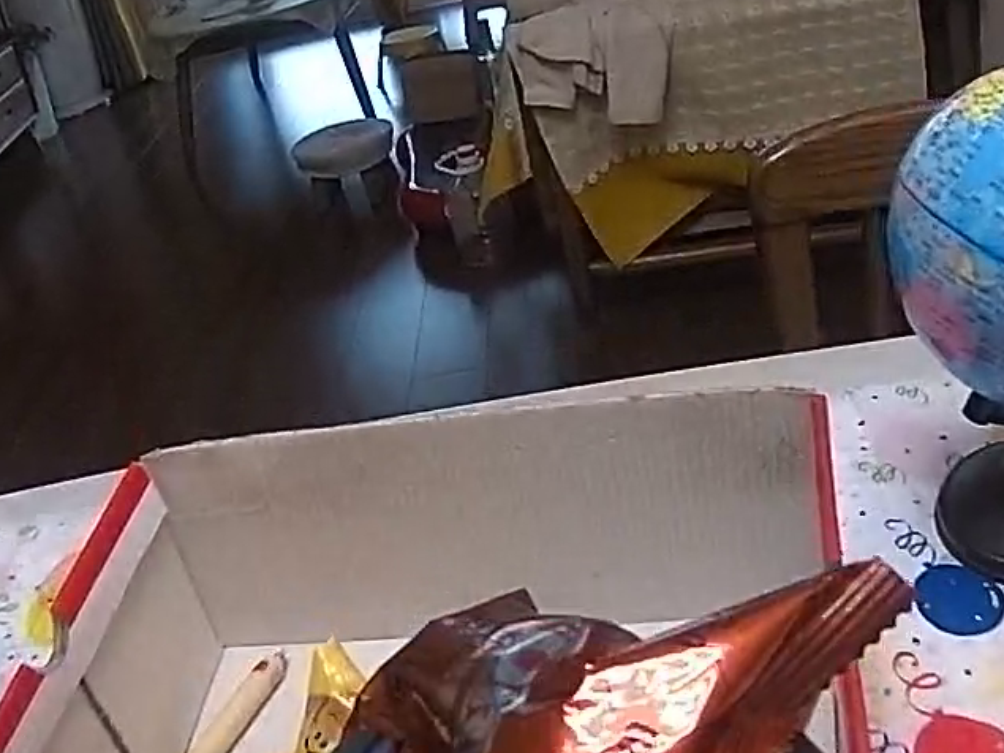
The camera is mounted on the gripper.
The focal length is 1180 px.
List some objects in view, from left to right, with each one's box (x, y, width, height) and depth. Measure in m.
white stool: [291, 119, 104, 83], 2.925 m
wooden chair: [748, 101, 191, 249], 0.872 m

